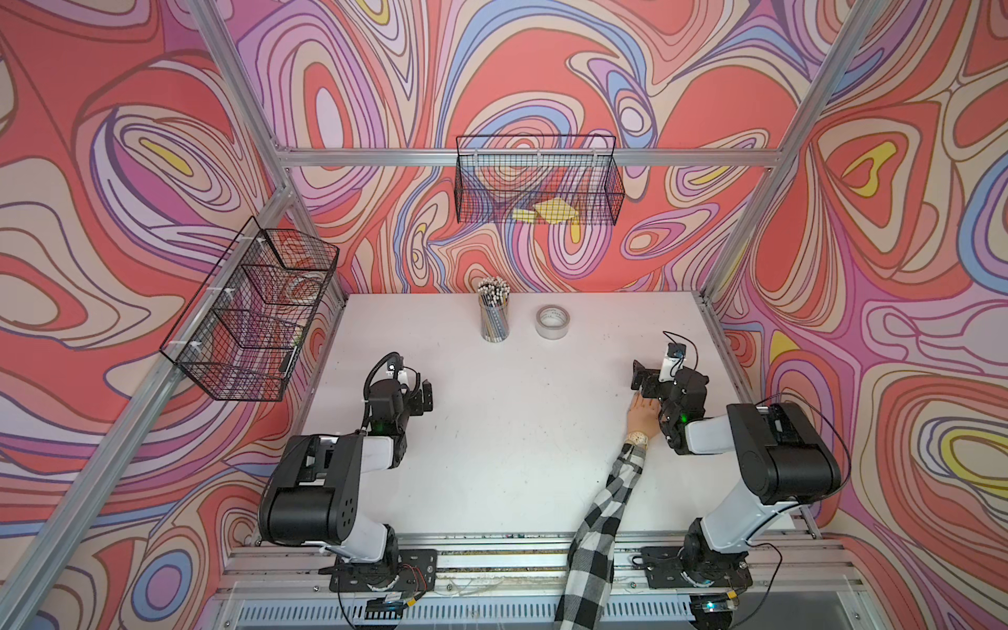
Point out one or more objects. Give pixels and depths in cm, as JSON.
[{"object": "yellow sticky notes", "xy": [552, 210], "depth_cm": 93.2}, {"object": "clear tape roll", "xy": [551, 321], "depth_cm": 115.1}]
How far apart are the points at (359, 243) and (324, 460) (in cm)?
76.5
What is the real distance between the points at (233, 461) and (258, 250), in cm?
43.7
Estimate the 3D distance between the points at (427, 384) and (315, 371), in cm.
42.9
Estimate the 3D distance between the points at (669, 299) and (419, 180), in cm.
85.6
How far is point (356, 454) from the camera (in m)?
0.499
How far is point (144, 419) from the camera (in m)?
0.568
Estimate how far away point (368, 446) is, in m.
0.595
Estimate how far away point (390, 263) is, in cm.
118.3
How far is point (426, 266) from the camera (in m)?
1.186
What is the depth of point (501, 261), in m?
1.182
